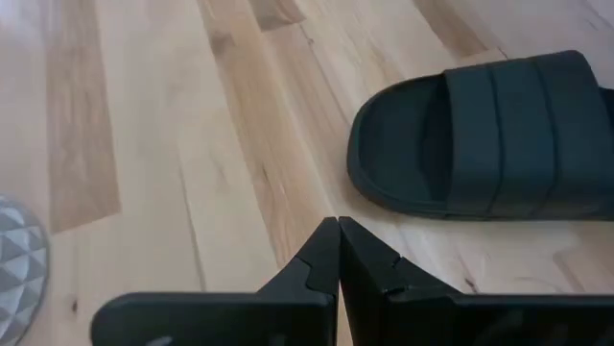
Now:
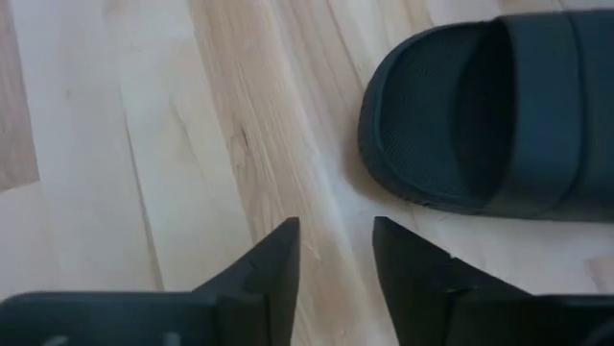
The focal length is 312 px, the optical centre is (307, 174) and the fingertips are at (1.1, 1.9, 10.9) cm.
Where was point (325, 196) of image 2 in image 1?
[327, 213]
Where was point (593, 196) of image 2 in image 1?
[517, 190]
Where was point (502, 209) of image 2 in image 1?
[458, 208]
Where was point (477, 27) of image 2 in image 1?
[432, 79]
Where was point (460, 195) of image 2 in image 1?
[427, 200]
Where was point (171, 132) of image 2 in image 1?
[211, 173]
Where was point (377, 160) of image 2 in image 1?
[361, 178]
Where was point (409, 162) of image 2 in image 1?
[385, 179]
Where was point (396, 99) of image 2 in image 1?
[371, 134]
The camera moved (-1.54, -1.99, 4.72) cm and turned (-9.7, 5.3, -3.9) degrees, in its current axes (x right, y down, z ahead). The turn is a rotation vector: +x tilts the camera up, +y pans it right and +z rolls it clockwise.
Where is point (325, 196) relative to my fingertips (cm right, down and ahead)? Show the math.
Same point in image 1: (327, 213)
Lens distortion: small
Corrected for the turn = (327, 213) rotated by (9.7, -5.3, 3.9) degrees = (297, 160)
Shift in y = 160 − 196 = -36 px
Pixels from centre = 160 − 174 = -14 px
Depth = (focal length × move down − pixels from centre × move ahead) / shift = (312 × (-1.99) − (-14) × 4.72) / (-36) = (-620.88 − (-66.08)) / (-36) = -554.8 / (-36) = 15.4 cm
Right of the camera = (x − centre x) × depth / focal length = (325 − 307) × 15.4 / 312 = 0.9 cm
Down from the camera = (y − centre y) × depth / focal length = (196 − 174) × 15.4 / 312 = 1.1 cm
Offset = (right, down, depth) − fingertips = (0.9, 1.1, 15.4) − (1.1, 1.9, 10.9) = (-0.2, -0.8, 4.5) cm
Between the fingers? no
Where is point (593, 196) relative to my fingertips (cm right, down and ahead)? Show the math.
Same point in image 1: (517, 190)
Lens distortion: small
Corrected for the turn = (517, 190) rotated by (9.7, -5.3, 3.9) degrees = (478, 150)
Shift in x = 478 − 593 = -115 px
Pixels from centre = 478 − 307 = 171 px
Depth = (focal length × move right − pixels from centre × move ahead) / shift = (312 × (-1.54) − 171 × 4.72) / (-115) = (-480.48 − 807.12) / (-115) = -1287.6 / (-115) = 11.2 cm
Right of the camera = (x − centre x) × depth / focal length = (593 − 307) × 11.2 / 312 = 10.3 cm
Down from the camera = (y − centre y) × depth / focal length = (196 − 174) × 11.2 / 312 = 0.8 cm
Offset = (right, down, depth) − fingertips = (10.3, 0.8, 11.2) − (1.1, 1.9, 10.9) = (9.2, -1.1, 0.3) cm
Between the fingers? no
